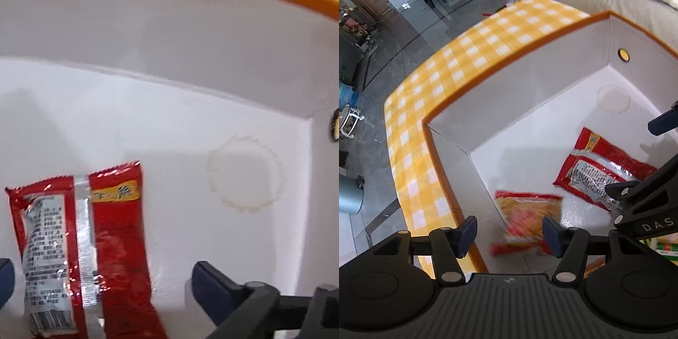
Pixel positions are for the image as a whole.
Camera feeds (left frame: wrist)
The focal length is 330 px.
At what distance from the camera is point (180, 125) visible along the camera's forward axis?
0.784 feet

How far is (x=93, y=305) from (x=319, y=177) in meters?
0.167

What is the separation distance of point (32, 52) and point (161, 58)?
10.5cm

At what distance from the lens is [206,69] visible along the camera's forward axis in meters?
0.226

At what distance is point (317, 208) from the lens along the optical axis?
0.679ft

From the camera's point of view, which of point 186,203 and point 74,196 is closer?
point 74,196

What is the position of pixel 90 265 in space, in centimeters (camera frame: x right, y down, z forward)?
(-4.2, 5.2, 17.1)

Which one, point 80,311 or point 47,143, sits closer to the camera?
point 80,311

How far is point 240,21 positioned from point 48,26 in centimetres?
13.0

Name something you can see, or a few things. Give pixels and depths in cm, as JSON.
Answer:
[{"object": "red packet", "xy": [91, 247], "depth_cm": 17.5}, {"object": "white box", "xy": [153, 34], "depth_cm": 20.4}]

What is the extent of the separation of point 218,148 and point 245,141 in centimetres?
2.1

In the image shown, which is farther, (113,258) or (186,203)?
(186,203)

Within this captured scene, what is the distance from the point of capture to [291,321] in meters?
0.086

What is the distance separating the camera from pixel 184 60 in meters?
0.223

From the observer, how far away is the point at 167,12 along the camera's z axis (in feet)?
0.604

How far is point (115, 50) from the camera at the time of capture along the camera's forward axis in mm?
226

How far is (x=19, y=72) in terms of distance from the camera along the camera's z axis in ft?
0.811

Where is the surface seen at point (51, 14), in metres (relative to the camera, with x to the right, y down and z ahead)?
(-0.075, -0.106, 0.198)
